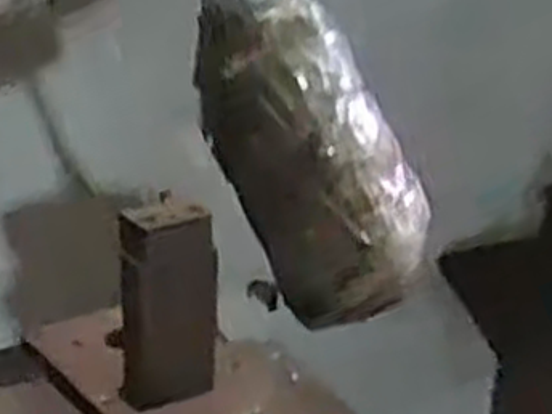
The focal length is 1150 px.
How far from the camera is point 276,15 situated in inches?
11.34

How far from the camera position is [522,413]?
1828mm

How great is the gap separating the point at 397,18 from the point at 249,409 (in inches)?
34.05

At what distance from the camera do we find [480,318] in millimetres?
1787

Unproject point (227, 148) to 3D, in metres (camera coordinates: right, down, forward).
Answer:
(-0.013, -0.015, 0.301)

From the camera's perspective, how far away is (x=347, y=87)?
0.959 feet

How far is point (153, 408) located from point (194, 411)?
0.107 ft

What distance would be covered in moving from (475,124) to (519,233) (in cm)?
17.1

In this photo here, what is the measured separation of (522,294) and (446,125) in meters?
0.276

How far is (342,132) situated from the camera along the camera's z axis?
0.964 feet

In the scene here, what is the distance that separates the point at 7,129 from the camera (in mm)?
1283

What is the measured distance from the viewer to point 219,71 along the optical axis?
0.955 ft

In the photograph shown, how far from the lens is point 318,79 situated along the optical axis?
0.289 metres

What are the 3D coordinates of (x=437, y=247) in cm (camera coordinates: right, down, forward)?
(23.2, 6.2, 176.8)

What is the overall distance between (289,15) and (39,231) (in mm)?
1086

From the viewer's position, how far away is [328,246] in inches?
11.78

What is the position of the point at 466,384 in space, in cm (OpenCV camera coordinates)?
(29.2, 27.9, 186.8)

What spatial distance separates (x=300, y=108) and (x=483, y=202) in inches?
57.90
